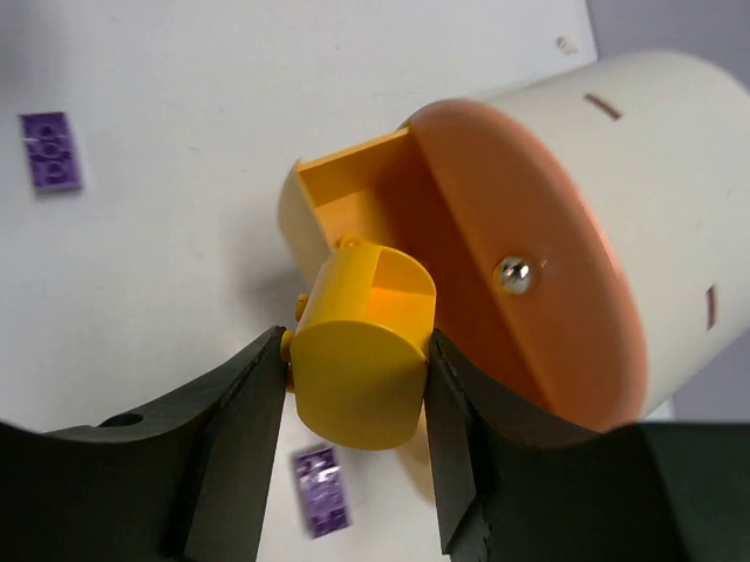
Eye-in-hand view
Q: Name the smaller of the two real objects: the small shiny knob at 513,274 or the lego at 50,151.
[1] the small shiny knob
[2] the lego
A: 1
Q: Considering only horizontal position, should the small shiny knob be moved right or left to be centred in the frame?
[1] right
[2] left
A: 2
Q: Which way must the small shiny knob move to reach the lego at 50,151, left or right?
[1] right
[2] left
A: 2
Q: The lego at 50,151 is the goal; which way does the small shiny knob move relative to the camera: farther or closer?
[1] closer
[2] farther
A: 2
